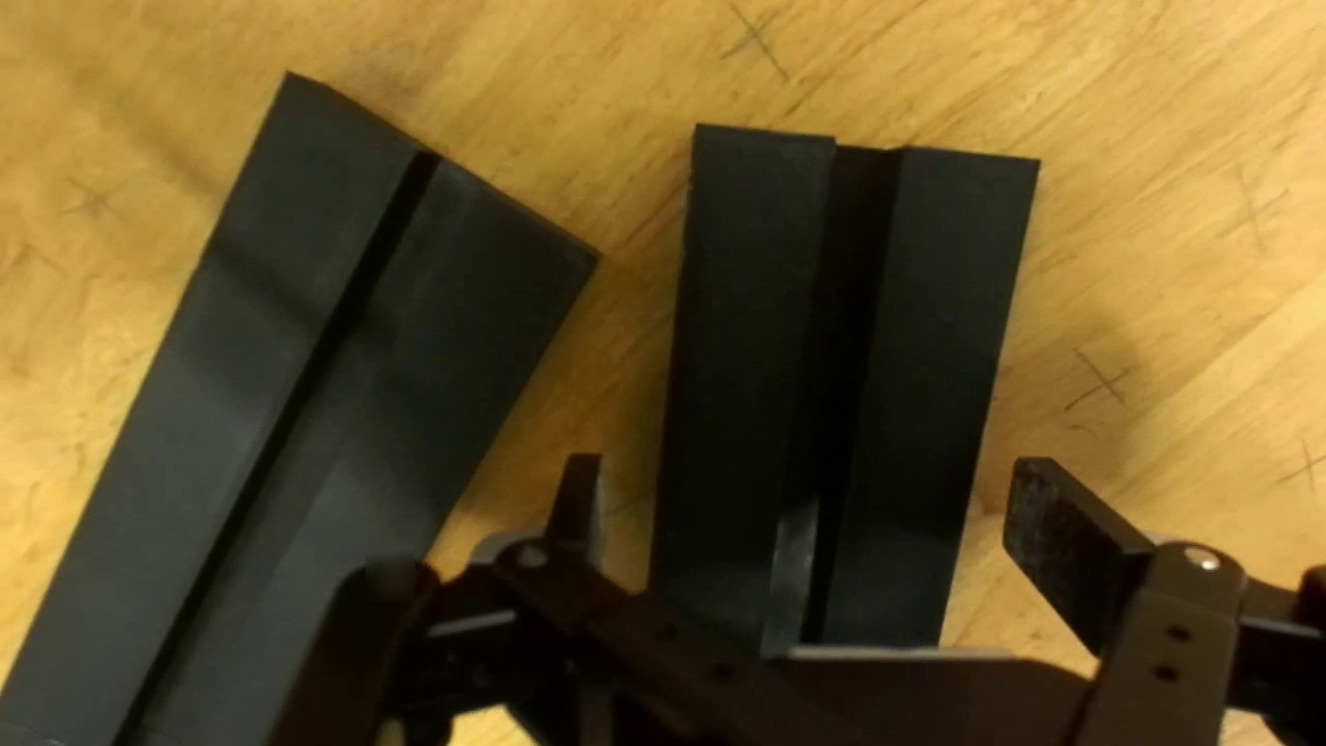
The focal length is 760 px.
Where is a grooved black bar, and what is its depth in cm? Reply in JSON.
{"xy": [328, 162], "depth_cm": 13.8}
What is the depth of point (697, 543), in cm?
15.8
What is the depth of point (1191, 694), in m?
0.083
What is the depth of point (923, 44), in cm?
14.7
